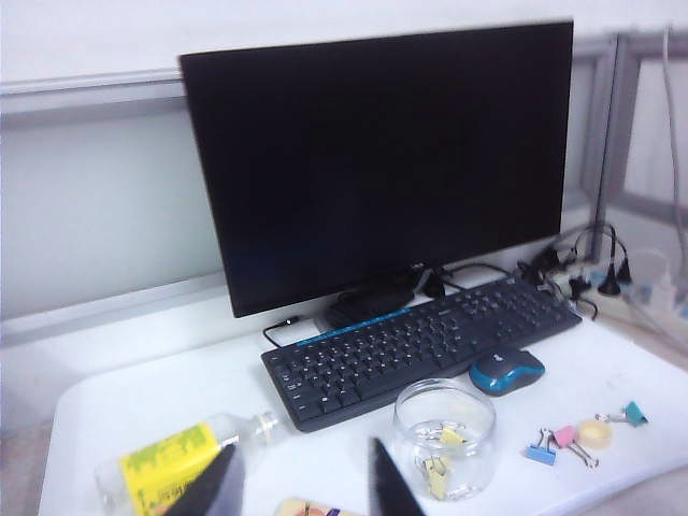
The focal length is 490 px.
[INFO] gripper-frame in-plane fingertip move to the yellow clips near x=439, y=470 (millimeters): 91 right and 336 down
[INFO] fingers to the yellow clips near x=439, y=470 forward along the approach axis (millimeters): 258
